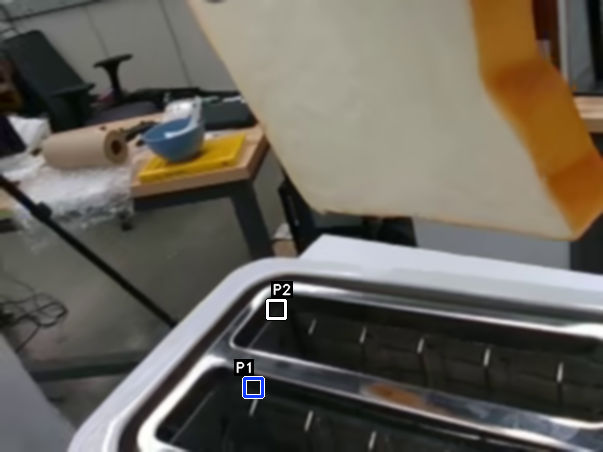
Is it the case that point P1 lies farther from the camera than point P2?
no
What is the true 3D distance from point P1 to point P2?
4.6 cm
